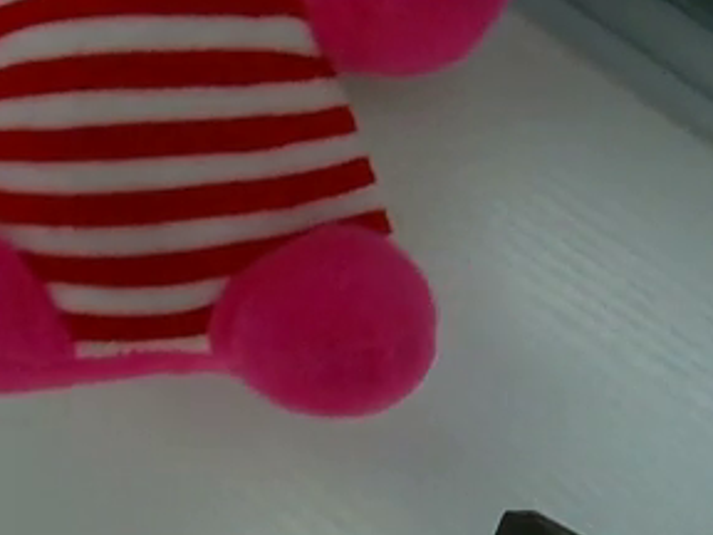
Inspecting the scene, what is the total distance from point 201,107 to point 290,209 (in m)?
0.024

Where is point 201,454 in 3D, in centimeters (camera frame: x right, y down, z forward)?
(-3.9, 4.7, 24.1)

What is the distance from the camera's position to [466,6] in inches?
7.08

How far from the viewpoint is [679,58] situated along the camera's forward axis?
23.7cm

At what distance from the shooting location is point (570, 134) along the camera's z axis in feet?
0.768

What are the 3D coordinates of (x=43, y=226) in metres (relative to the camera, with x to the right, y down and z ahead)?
(-0.059, -0.008, 0.179)

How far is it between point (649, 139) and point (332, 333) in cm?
10.0

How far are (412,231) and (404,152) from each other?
1.9cm

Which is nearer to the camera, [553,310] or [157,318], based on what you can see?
[157,318]

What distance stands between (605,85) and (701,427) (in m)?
0.081

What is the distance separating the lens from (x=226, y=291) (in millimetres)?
179

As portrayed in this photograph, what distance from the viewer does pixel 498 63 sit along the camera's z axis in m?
0.235

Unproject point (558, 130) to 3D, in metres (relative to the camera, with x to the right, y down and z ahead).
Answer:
(0.045, -0.030, 0.234)

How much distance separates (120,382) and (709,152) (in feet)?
0.487

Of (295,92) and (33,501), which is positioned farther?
(33,501)

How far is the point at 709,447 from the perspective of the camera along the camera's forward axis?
0.232 metres

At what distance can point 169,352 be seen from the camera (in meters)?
0.189

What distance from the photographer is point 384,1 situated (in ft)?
0.584

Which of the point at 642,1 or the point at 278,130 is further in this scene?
the point at 642,1

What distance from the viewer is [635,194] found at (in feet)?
0.764

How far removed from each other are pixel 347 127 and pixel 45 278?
65mm
